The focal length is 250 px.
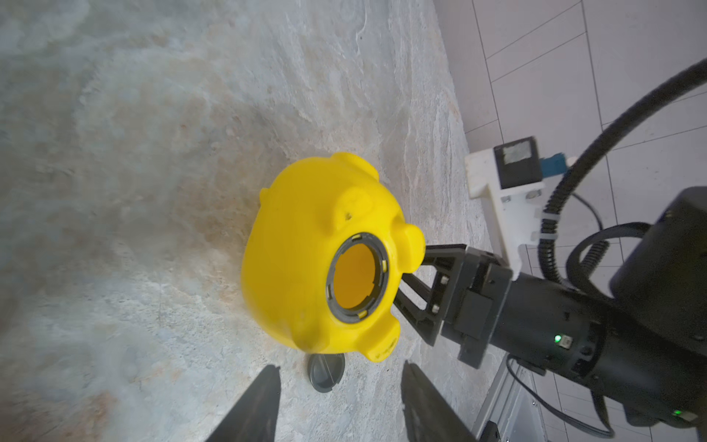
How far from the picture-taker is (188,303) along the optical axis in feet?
0.508

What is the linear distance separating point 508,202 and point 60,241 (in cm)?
26.4

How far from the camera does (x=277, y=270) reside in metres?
0.121

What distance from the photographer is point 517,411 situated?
457 mm

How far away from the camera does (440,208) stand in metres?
0.365

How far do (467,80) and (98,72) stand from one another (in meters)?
0.533

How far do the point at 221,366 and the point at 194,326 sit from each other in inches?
1.23

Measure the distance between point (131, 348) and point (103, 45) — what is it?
16.1cm

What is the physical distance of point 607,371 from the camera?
14.5 cm

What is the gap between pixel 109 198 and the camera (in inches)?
5.38

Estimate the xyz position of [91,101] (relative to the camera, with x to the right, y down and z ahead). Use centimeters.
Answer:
(-13.7, -6.8, 13.5)

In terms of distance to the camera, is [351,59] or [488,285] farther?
[351,59]

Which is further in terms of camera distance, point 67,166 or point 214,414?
point 214,414

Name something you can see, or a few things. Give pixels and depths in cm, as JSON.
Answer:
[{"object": "yellow piggy bank", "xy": [299, 260], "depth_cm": 11.6}]

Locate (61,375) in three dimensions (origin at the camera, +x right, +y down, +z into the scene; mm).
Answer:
(-138, 65, 120)

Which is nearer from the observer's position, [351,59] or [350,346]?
[350,346]

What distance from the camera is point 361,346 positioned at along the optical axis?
5.10 inches

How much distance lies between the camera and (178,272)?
0.502 feet
